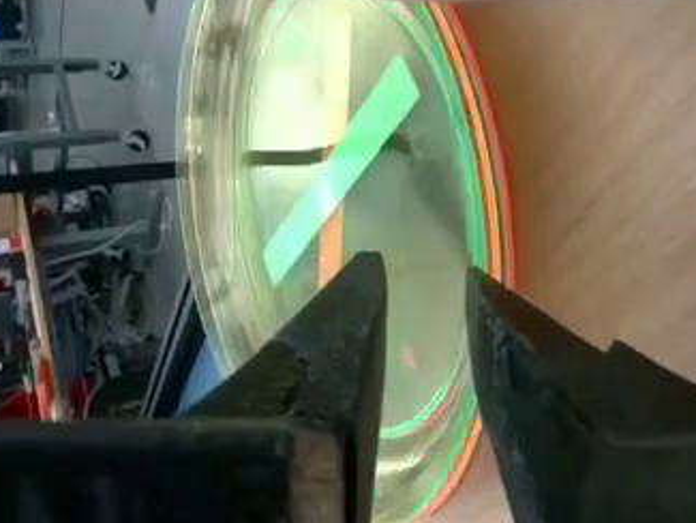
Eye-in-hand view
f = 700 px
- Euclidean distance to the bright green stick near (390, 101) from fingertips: 2.3 in
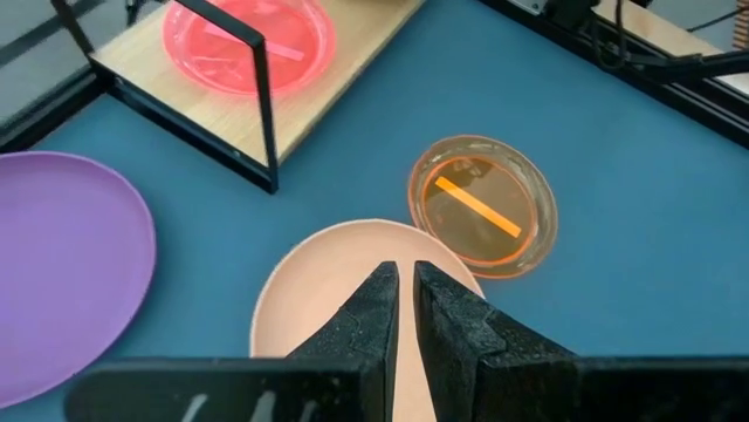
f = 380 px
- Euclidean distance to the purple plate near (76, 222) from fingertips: 13.0 in
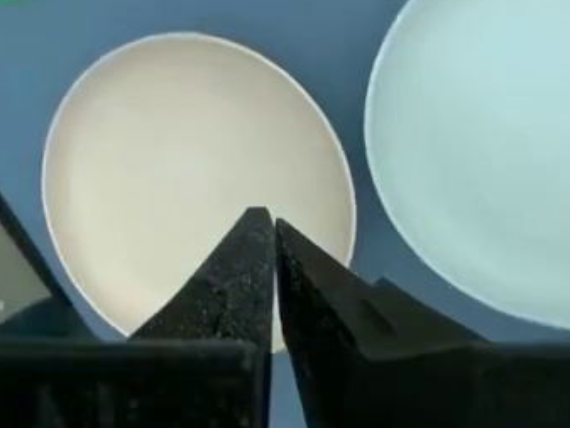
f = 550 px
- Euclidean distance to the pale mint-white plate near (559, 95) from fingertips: 8.9 in
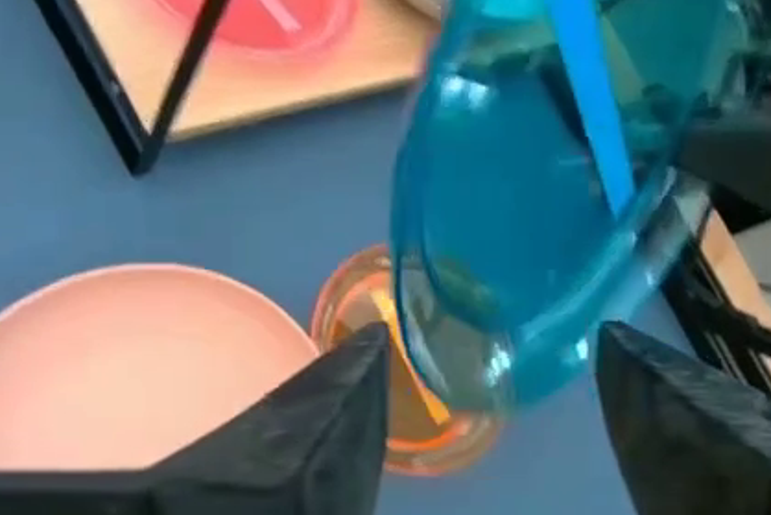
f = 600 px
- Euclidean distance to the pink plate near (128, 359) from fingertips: 10.6 in
